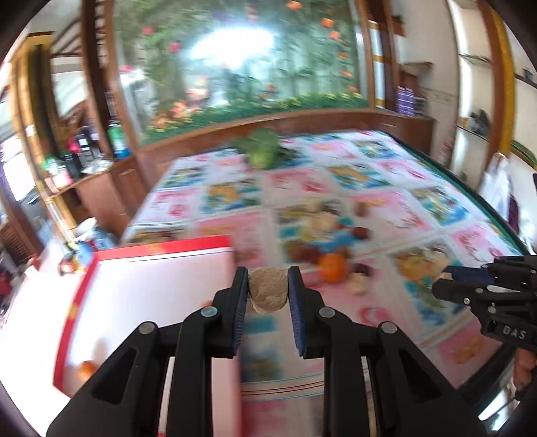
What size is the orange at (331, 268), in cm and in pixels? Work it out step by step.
Actual size ≈ 3.2 cm
Edge pixels: (318, 269), (346, 267)
Apparent size = √((346 - 318)² + (269 - 267)²) = 28 px
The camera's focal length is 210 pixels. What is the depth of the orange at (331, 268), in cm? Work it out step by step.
Depth = focal length × actual size / apparent size = 210 × 3.2 / 28 = 24.0 cm
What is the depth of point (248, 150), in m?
0.482
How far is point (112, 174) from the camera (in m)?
1.099
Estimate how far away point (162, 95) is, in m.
1.062
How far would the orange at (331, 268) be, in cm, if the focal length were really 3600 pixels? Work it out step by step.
Depth = focal length × actual size / apparent size = 3600 × 3.2 / 28 = 411.4 cm
